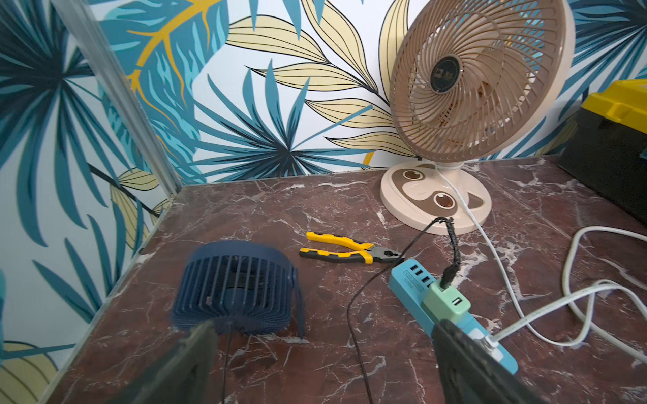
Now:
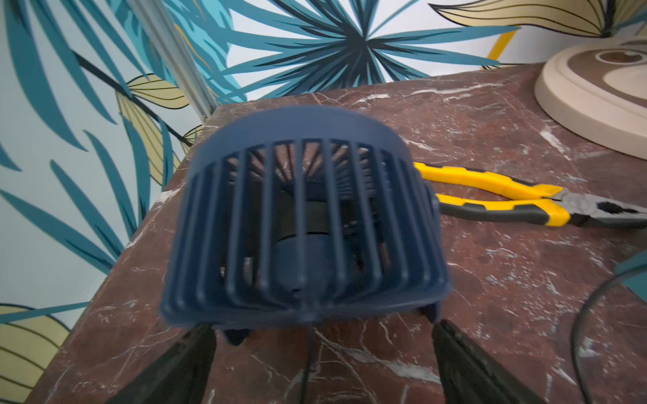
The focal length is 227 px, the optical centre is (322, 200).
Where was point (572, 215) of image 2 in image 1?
[374, 258]
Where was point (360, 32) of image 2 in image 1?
[286, 147]
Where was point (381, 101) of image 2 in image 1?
[299, 190]
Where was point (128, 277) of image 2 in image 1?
[119, 316]
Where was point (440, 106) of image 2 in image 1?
[331, 195]
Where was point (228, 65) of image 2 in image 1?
[194, 159]
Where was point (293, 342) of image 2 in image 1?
[234, 337]
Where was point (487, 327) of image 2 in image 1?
[331, 314]
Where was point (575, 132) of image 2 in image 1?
[391, 213]
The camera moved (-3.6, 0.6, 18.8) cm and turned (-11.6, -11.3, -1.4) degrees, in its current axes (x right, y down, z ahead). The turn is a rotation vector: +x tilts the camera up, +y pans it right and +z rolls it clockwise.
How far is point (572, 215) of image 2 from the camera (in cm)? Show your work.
Same point in image 1: (374, 258)
Lens distortion: small
With the camera's turn undone = (374, 258) rotated by (11.6, 11.3, 1.4) degrees = (421, 215)
Parallax in x = 421 - 572 = -151 px
Pixels from centre = 421 - 322 = 99 px
Depth = (focal length × move right - pixels from centre × move ahead) / parallax = (227 × (-3.6) - 99 × 18.8) / (-151) = (-817.2 - 1861.2) / (-151) = -2678.4 / (-151) = 17.7 cm
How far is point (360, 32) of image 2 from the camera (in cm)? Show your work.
Same point in image 1: (286, 147)
Lens distortion: small, but non-square pixels can throw off triangulation
Depth by eye ≈ 35.3 cm
